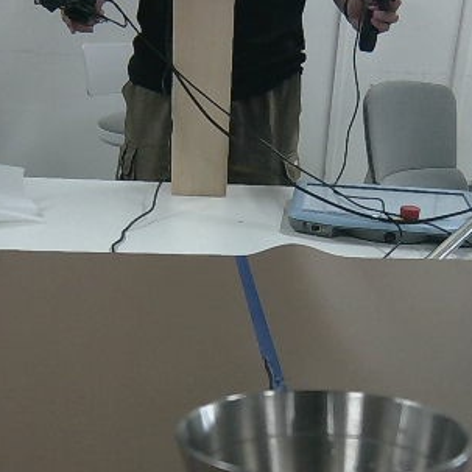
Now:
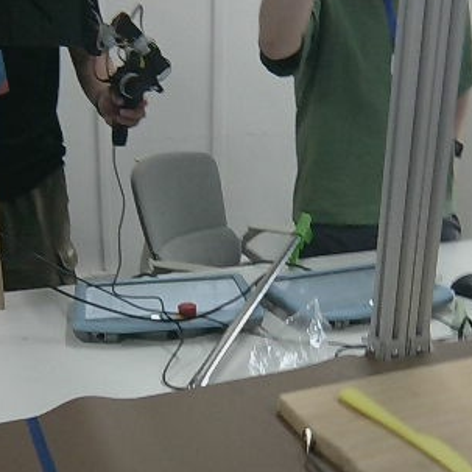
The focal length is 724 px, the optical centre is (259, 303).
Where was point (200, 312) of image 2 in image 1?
[422, 217]
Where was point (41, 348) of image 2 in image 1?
[256, 231]
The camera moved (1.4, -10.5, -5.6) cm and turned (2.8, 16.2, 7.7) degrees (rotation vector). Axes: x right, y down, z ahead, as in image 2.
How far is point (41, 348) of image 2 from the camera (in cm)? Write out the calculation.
Same point in image 1: (256, 231)
Lens distortion: small
Corrected for the turn = (256, 231) rotated by (-2.8, -16.2, -7.7) degrees = (39, 280)
Parallax in y = 280 - 348 = -68 px
Pixels from centre = 280 - 303 = -23 px
Depth = (focal length * move down - pixels from centre * move ahead) / parallax = (724 * (-10.5) - (-23) * (-5.6)) / (-68) = (-7602 - 128.8) / (-68) = -7730.8 / (-68) = 113.7 cm
